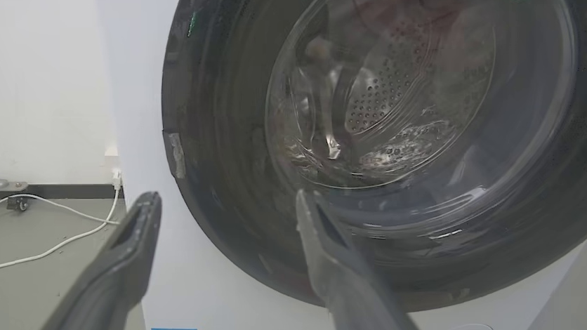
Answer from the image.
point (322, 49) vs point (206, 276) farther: point (206, 276)
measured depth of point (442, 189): 456 mm
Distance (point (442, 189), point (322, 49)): 232 mm
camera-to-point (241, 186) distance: 369 mm
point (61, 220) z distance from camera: 936 mm
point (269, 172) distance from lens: 381 mm
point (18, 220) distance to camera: 909 mm
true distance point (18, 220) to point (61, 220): 130 mm
